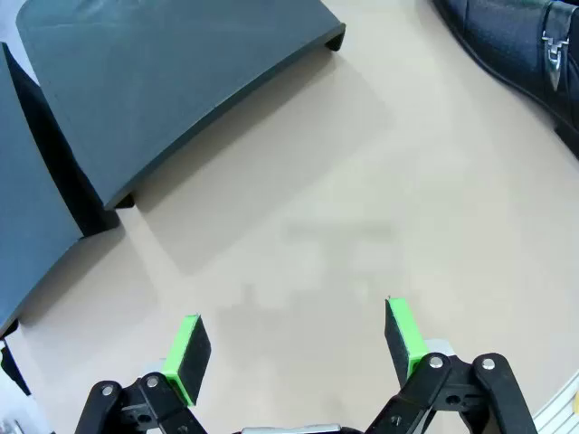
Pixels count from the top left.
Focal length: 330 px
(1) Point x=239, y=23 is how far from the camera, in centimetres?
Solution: about 19.6 centimetres
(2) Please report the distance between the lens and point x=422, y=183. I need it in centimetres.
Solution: about 23.8 centimetres
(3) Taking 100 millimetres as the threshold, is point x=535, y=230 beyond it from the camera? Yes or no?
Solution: yes
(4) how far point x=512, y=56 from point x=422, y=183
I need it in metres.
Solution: about 0.139 metres
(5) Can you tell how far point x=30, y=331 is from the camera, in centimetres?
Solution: about 28.2 centimetres
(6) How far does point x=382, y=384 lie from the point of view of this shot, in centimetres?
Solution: about 22.7 centimetres
